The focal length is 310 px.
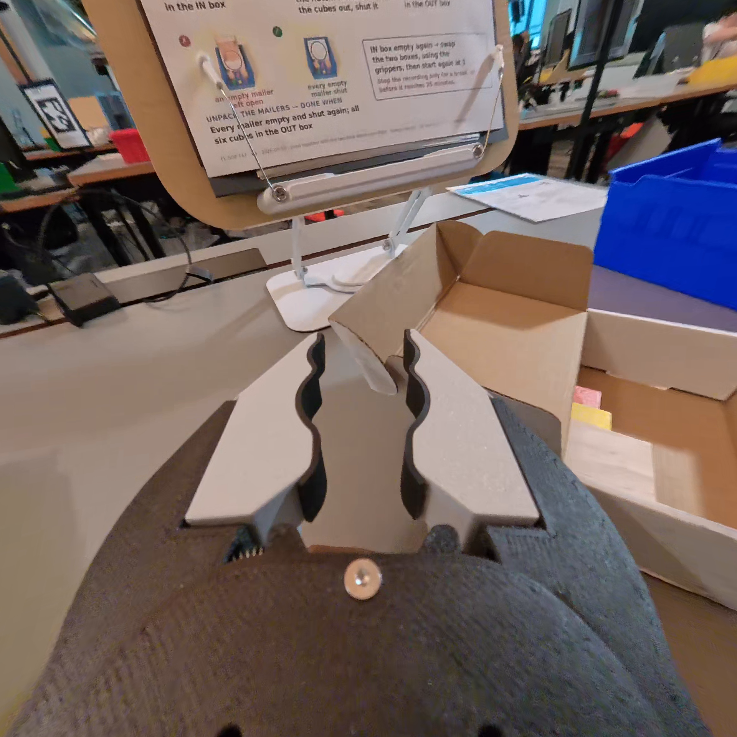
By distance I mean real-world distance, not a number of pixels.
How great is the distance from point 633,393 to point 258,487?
11.22 inches

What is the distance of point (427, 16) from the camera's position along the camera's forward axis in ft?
0.84

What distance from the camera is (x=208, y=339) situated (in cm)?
34.9

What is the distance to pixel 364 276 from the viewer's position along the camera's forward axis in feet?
1.33

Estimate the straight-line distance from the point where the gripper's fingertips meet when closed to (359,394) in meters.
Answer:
0.12

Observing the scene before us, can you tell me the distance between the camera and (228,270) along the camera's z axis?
0.49 meters

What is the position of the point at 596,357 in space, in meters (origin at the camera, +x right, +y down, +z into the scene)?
(0.186, -0.009, 0.252)

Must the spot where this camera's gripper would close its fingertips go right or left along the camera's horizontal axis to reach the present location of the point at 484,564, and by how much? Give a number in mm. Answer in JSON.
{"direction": "right", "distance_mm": 20}

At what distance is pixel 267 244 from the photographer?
567 mm

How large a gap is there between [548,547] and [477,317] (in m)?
0.19

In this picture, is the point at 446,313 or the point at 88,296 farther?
the point at 88,296

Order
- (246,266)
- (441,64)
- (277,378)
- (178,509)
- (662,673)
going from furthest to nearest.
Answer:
(246,266)
(441,64)
(277,378)
(178,509)
(662,673)

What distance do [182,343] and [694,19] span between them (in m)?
7.14

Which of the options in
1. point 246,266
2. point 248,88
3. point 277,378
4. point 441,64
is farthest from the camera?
point 246,266

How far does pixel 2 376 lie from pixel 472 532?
49.5 centimetres

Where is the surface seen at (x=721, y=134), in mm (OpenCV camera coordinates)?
(2882, -1910, 2524)

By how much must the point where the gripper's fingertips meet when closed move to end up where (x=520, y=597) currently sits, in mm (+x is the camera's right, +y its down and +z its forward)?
(24, 50, -104)

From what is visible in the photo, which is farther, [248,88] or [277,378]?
[248,88]

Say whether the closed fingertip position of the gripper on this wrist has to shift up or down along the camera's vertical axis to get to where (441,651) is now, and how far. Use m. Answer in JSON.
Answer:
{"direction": "down", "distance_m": 0.054}

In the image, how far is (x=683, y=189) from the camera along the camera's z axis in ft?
0.95

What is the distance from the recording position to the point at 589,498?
0.220 ft

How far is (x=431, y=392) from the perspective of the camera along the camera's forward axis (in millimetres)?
98

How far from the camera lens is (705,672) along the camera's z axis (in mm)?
129

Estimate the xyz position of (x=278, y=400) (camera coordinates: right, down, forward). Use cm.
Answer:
(-2.7, 1.0, 9.4)

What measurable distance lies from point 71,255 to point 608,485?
3977 mm

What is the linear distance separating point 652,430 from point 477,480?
8.82 inches
